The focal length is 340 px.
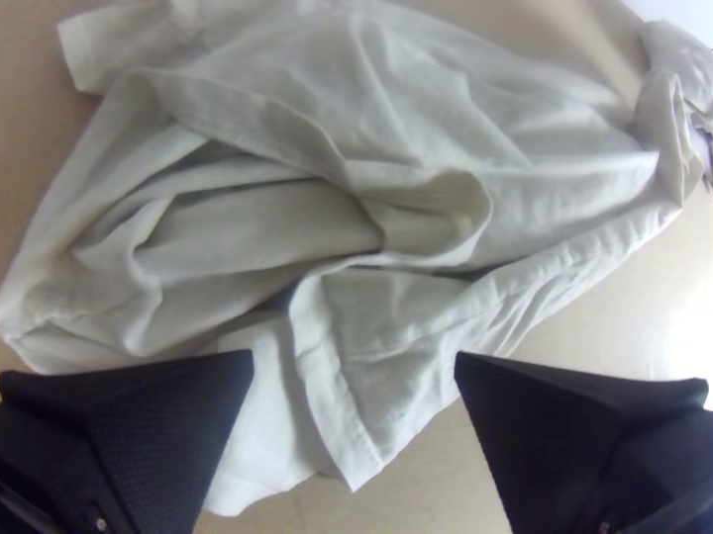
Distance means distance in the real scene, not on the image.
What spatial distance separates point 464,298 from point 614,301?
17.2cm

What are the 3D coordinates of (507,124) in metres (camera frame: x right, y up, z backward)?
(0.075, 0.071, -0.148)

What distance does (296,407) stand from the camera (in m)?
0.15

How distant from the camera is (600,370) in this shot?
0.661 ft

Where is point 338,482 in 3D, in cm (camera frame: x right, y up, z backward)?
(-1.0, -11.7, -15.9)

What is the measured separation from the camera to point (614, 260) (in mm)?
166

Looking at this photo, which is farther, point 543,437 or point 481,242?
point 481,242

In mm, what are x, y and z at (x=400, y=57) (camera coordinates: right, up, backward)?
(20, 93, -130)

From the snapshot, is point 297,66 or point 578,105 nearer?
point 297,66

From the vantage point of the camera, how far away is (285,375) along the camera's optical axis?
0.473 feet

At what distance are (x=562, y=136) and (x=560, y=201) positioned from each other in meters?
0.04

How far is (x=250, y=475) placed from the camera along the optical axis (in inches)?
5.43

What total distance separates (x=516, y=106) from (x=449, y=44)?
8.3 cm

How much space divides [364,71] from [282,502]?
0.703 feet

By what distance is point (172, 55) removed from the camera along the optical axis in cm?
15.1

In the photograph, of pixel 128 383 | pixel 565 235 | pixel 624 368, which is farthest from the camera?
pixel 624 368

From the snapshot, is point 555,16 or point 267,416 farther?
point 555,16

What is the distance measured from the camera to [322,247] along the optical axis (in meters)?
0.13

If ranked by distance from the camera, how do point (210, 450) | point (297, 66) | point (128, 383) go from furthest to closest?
point (297, 66) > point (210, 450) > point (128, 383)

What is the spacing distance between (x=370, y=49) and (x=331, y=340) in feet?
0.41

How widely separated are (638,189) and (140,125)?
32.7 cm

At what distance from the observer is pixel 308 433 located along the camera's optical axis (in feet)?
0.49

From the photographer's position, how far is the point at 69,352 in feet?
0.43
